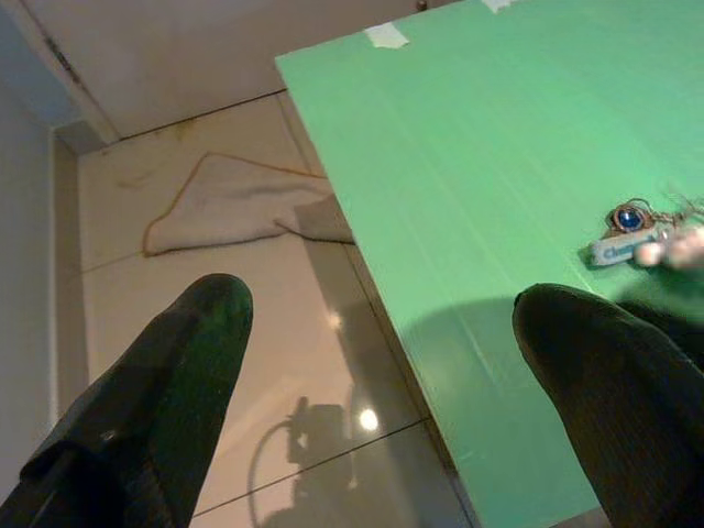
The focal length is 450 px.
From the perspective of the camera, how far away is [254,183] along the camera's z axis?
0.98 meters

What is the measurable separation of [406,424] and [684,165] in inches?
22.06

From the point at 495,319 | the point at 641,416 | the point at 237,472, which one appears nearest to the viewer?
the point at 641,416

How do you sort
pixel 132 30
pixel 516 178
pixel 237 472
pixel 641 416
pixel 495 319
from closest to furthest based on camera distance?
pixel 641 416, pixel 495 319, pixel 516 178, pixel 237 472, pixel 132 30

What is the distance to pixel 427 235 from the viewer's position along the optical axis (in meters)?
0.30

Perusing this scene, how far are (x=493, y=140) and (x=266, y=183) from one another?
70.7 cm

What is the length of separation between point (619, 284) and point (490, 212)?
90 millimetres

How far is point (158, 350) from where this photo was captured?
6.7cm

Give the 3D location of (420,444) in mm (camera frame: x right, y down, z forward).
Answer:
(108, 289, 715)

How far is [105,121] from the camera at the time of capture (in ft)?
3.42

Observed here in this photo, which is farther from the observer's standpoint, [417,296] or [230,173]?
[230,173]

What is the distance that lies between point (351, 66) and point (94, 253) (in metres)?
0.78

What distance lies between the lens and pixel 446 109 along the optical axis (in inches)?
14.61

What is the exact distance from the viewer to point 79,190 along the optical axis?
103.8 centimetres

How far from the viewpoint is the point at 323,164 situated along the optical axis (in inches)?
13.83

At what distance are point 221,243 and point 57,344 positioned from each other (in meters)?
0.34

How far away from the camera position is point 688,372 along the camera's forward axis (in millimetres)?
62

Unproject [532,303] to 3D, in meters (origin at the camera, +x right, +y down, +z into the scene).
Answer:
(0.039, 0.008, 0.096)

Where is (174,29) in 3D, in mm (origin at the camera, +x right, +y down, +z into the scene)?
(-372, -490, 927)

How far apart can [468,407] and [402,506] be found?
526 millimetres

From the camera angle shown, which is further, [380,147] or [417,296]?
[380,147]

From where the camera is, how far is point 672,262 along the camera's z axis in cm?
26.2

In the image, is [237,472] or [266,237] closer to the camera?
[237,472]
